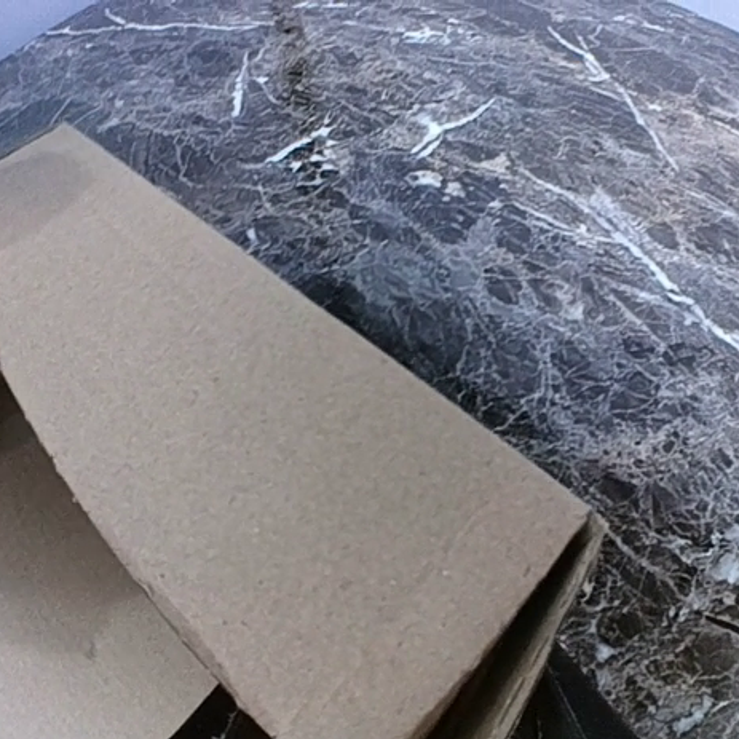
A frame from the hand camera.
[INFO] finger alignment to the box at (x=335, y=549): left 0.009 meters / up 0.039 meters
